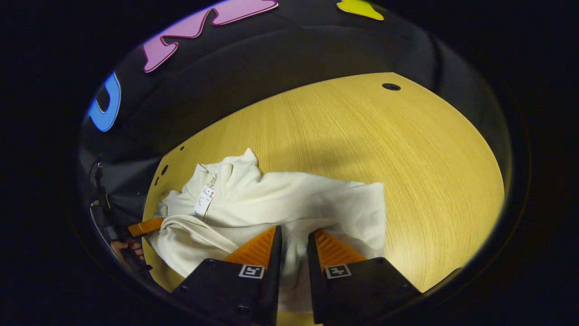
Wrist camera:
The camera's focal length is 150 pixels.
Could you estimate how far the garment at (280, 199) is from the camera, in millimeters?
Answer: 187
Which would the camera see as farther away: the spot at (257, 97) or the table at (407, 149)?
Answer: spot at (257, 97)
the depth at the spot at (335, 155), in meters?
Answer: 0.209
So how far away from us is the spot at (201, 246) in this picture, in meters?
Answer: 0.147
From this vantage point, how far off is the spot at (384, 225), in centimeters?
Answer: 12.1
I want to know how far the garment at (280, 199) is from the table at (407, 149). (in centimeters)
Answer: 20.8
